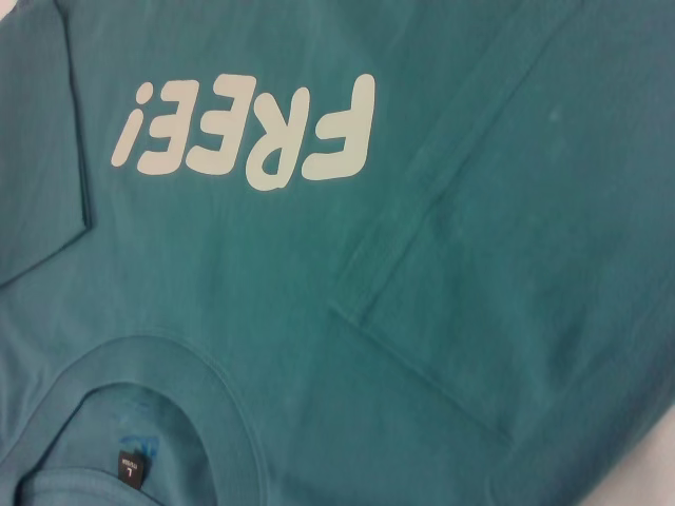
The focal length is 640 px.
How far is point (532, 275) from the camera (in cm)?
22.7
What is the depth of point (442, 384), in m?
0.23
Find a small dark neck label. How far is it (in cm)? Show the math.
Location: (130, 466)
Opposite edges: (128, 484), (131, 454)
Span in pixels = √((131 − 128)² + (484 − 454)²) = 30 px
Actual span ≈ 1.4 cm
Distance = focal length × actual span ÷ span in pixels = 640 × 1.4 ÷ 30 = 29.9 cm
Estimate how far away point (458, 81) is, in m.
0.26
